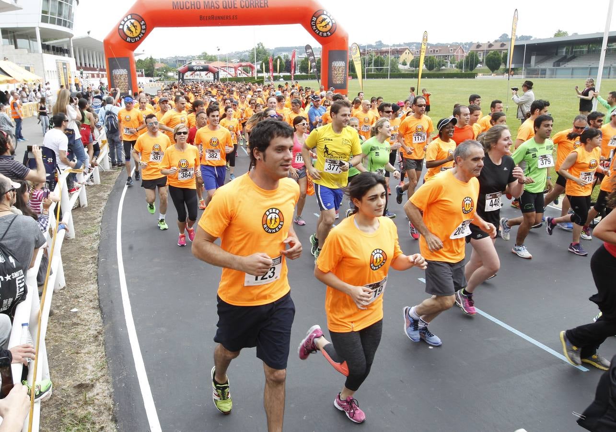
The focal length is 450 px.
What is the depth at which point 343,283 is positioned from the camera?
3.18 metres

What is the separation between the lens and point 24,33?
6059cm

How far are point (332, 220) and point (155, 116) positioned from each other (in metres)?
4.29

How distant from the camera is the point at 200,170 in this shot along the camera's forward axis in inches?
311

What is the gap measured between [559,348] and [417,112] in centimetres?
571

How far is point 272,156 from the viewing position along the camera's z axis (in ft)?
9.61

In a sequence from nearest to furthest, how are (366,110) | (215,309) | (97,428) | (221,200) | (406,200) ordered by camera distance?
(221,200)
(97,428)
(215,309)
(406,200)
(366,110)

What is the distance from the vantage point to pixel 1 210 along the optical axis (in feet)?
11.4

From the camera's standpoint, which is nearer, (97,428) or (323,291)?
(97,428)

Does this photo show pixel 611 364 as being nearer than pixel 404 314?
Yes

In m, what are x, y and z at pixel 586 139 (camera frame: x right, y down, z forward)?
(4.26, -1.17, 6.88)

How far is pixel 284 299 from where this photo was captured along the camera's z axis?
3.25 meters

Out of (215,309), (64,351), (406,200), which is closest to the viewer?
(64,351)

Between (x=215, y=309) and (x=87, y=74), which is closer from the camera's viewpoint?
(x=215, y=309)

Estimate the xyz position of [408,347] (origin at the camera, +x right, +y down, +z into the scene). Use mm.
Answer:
(1034, 1346, 4633)

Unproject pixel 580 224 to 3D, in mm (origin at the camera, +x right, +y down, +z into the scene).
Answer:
(4284, 140, 7098)

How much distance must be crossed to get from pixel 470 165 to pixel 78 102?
1113 cm

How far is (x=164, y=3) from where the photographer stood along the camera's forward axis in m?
20.3

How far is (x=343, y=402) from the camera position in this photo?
3.60 m

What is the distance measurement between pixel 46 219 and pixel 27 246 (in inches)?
91.4

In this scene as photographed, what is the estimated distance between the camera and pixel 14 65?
118ft

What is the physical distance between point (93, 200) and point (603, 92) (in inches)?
1478

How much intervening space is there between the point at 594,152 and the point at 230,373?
634 cm
